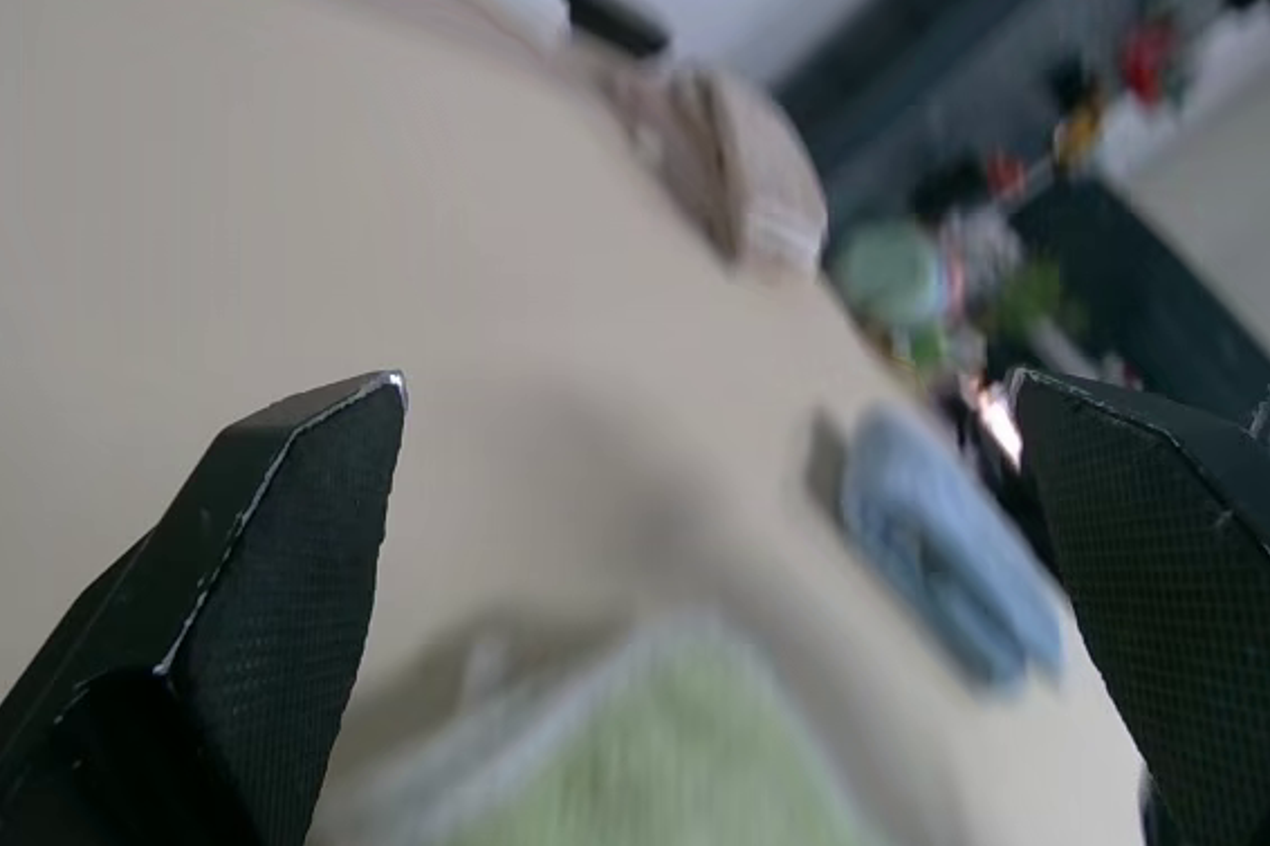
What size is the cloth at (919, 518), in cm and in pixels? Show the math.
Real span ≈ 15.5 cm
Edge pixels: (856, 439), (1036, 665)
Span in pixels = √((1036 - 856)² + (665 - 439)²) = 289 px
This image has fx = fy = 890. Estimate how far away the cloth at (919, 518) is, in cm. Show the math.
Depth = focal length · real span / span in pixels = 890 · 15.5 / 289 = 47.7 cm
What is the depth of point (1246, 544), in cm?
6.6
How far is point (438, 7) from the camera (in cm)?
54.7
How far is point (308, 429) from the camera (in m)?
0.08
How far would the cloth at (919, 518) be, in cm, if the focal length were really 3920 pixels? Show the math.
Depth = focal length · real span / span in pixels = 3920 · 15.5 / 289 = 210.2 cm
